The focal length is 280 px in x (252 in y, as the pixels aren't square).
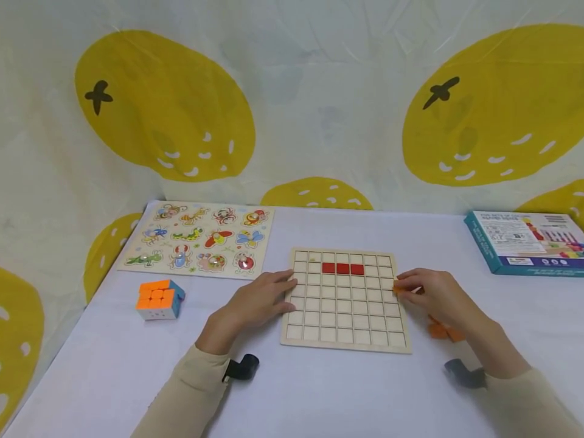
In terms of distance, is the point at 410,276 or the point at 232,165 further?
the point at 232,165

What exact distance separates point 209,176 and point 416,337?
557mm

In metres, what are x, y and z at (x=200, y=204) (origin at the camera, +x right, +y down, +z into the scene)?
(-0.234, -0.042, 0.734)

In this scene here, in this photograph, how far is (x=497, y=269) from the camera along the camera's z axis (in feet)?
1.85

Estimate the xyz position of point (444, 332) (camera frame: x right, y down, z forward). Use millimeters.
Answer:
(263, 217, 486)

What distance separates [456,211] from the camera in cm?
67.9

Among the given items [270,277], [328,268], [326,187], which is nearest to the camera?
[270,277]

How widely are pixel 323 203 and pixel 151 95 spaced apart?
1.394 feet

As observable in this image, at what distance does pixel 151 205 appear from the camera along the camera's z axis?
2.400ft

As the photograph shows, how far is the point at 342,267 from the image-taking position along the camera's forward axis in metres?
0.58

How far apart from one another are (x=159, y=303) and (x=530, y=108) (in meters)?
0.73

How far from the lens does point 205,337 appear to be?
1.329 ft

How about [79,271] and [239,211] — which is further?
[239,211]

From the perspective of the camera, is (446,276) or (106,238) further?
(106,238)

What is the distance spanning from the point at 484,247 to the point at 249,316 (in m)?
0.51

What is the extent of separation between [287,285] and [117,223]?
40.9cm

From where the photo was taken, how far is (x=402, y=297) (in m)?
0.51

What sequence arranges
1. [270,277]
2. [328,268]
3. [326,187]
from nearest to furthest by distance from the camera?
[270,277], [328,268], [326,187]

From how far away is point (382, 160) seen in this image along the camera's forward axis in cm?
58.4

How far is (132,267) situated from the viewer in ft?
1.98

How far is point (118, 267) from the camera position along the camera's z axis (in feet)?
1.99

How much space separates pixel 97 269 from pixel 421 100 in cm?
70.8

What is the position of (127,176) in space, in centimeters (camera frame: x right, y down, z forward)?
(-35.8, -10.3, 62.9)
